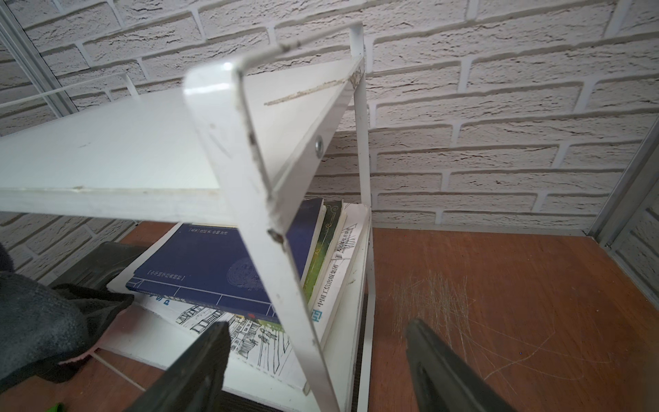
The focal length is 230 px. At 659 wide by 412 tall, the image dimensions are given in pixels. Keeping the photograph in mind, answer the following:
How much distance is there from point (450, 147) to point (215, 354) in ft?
1.57

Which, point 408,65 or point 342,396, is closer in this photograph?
point 342,396

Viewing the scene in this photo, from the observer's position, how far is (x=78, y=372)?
0.41m

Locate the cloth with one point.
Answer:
[39,328]

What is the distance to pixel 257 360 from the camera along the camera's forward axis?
18.8 centimetres

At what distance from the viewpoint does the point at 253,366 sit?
0.618ft

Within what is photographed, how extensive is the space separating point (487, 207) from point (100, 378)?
774 millimetres

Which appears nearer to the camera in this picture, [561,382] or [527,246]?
[561,382]

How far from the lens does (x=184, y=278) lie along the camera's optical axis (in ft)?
0.75

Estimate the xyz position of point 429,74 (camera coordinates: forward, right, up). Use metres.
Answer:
(0.384, 0.182, 0.201)

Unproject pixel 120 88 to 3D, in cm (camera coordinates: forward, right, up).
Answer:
(54.7, -47.3, 25.5)

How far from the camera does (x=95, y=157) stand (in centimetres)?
12.2

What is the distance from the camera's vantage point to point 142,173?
3.65 inches

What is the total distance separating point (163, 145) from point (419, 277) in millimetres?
432

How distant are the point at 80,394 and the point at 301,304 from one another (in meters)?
0.54

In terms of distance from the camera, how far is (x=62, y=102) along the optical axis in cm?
60.9

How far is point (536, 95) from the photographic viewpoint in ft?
1.20

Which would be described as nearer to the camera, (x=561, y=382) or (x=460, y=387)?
(x=460, y=387)
